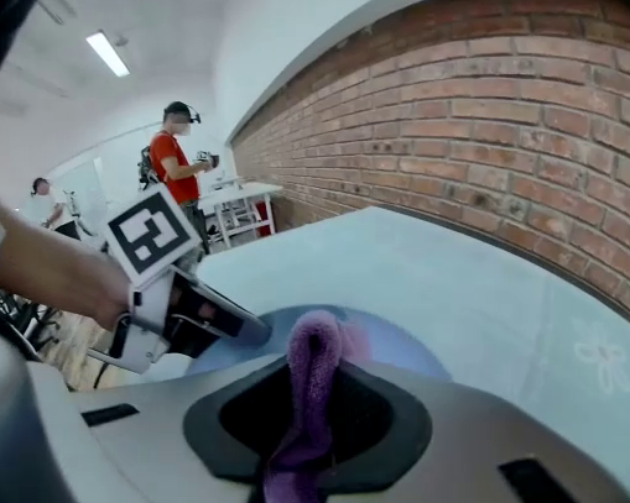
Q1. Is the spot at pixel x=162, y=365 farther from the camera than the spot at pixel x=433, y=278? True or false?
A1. false

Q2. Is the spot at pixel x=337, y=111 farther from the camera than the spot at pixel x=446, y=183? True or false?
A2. true

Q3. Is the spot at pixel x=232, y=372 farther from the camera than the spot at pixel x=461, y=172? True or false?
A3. false

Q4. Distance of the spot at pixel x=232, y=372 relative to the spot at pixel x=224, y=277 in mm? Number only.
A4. 312

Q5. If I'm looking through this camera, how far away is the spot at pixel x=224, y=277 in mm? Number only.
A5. 350

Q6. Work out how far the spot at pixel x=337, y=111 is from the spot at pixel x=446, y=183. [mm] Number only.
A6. 575

